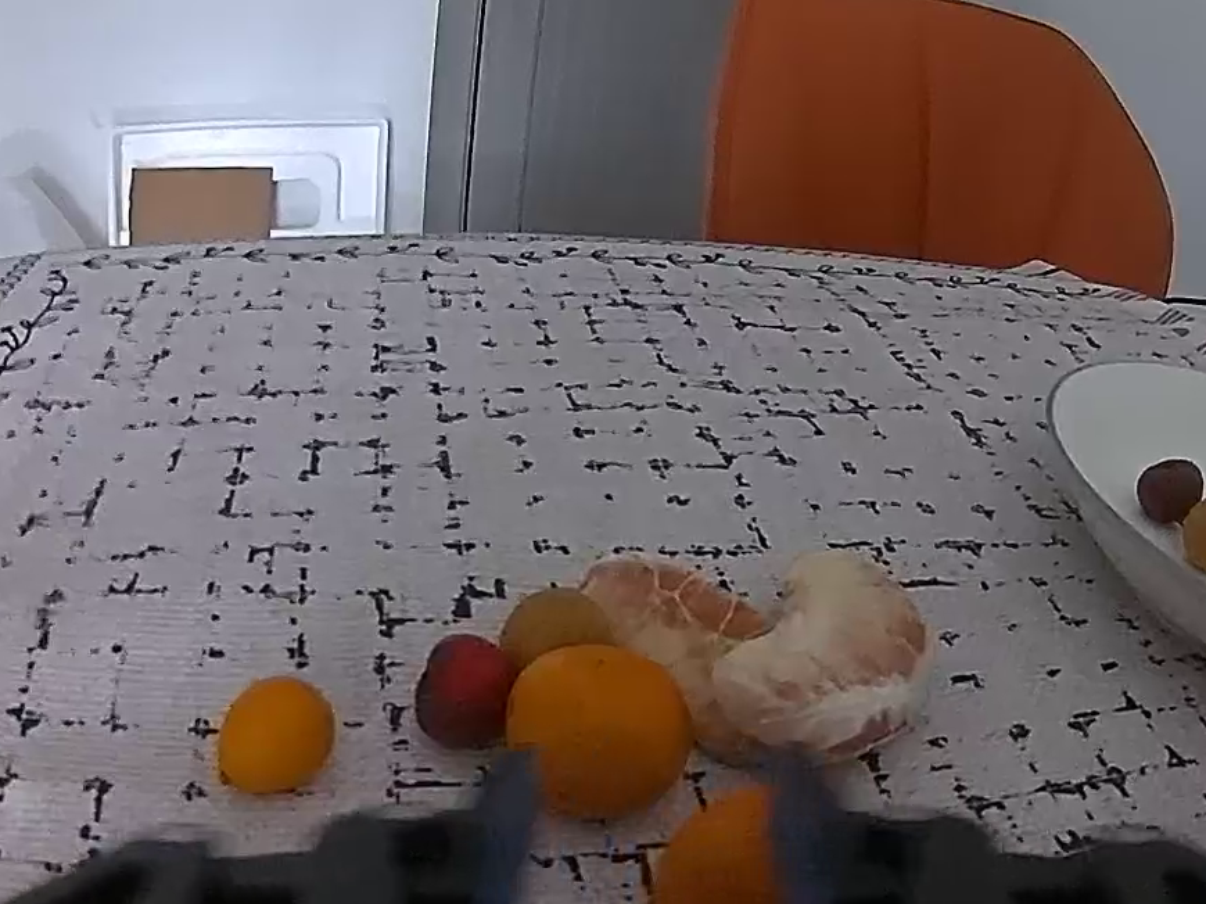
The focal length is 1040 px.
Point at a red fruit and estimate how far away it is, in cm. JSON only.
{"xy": [465, 684], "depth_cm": 21.6}
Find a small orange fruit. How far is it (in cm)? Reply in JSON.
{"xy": [280, 727], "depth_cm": 19.8}
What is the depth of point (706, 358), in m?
0.412
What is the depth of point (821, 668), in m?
0.221
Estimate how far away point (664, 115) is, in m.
1.652
